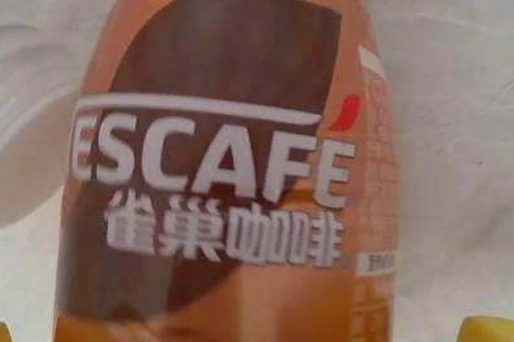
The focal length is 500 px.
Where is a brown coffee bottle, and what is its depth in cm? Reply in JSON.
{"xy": [218, 232], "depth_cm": 6.5}
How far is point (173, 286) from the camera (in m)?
0.06
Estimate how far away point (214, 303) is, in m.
0.06
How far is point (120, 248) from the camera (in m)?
0.07
